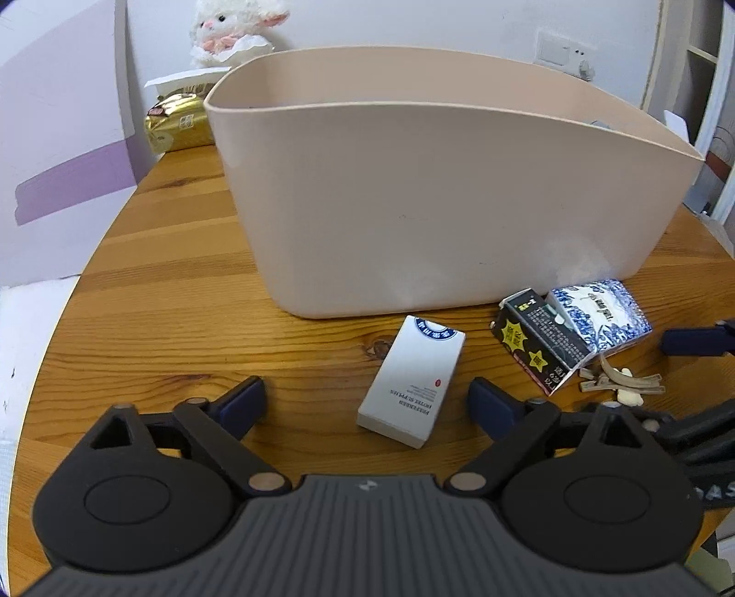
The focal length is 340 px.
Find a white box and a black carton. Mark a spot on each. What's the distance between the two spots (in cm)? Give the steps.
White box: pixel (409, 381), depth ≈ 14.5 cm
Black carton: pixel (537, 340), depth ≈ 15.2 cm
Gap across the image ≈ 6.7 cm
Depth gap = 15.2 − 14.5 = 0.7 cm
Straight-line distance = √(gap across the image² + depth gap²) = √(6.7² + 0.7²) = 6.7 cm
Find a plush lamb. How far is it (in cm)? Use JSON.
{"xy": [234, 27], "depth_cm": 35.3}
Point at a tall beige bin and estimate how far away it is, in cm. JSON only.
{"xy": [413, 197], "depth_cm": 12.1}
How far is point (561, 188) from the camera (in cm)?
12.2
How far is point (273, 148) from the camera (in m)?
0.101
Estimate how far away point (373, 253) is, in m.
0.143
